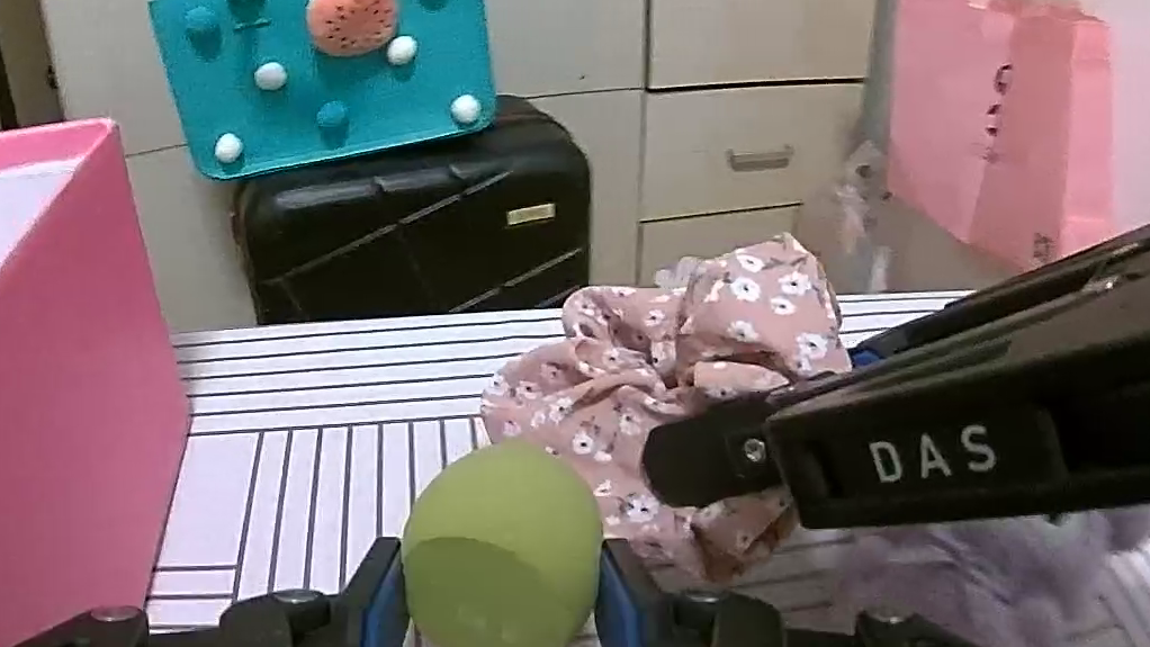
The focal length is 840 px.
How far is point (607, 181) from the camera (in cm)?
106.3
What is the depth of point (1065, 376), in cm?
7.6
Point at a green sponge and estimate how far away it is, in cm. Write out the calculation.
Location: (500, 568)
Endpoints: (438, 646), (571, 468)
Span in pixels = √((571 - 438)² + (646 - 468)²) = 222 px
Actual span ≈ 4.0 cm
Depth = focal length · actual span / span in pixels = 840 · 4.0 / 222 = 15.1 cm
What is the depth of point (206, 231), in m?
0.97
